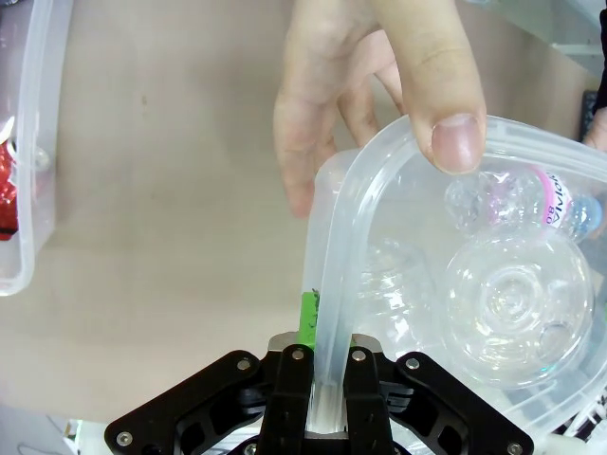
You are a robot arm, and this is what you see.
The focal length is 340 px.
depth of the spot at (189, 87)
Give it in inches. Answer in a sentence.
From where the picture was taken, the spot at (189, 87) is about 11.2 in away.

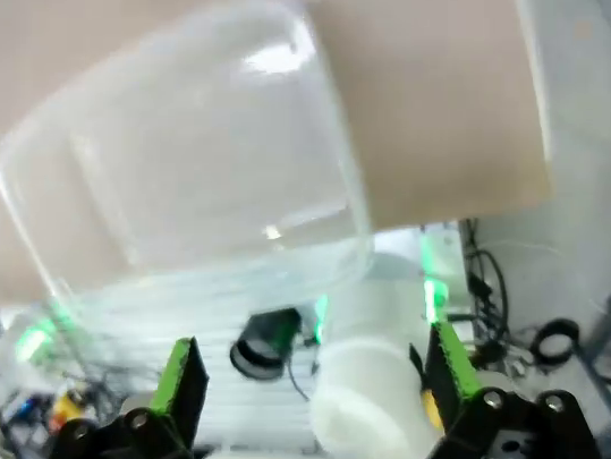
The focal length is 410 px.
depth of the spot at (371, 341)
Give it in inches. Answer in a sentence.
From where the picture was taken, the spot at (371, 341) is about 16.1 in away.

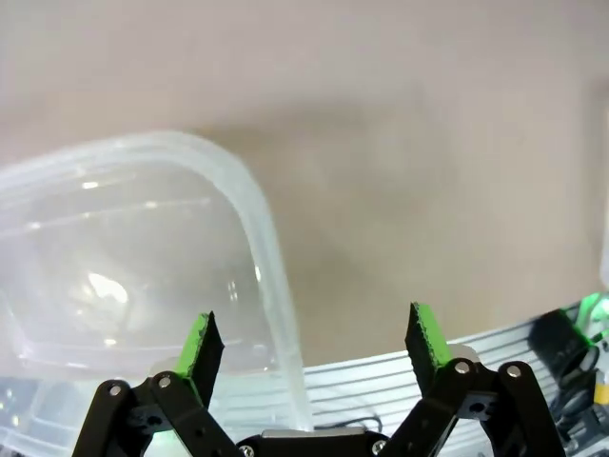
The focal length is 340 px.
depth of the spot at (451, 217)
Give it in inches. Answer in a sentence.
From where the picture was taken, the spot at (451, 217) is about 8.3 in away.

